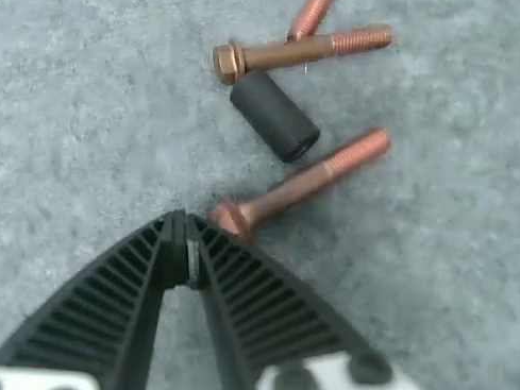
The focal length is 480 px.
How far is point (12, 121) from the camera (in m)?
0.20
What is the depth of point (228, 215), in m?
0.16
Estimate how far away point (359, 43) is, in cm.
19.8
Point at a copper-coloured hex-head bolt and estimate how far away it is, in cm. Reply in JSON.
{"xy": [233, 61], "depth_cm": 18.8}
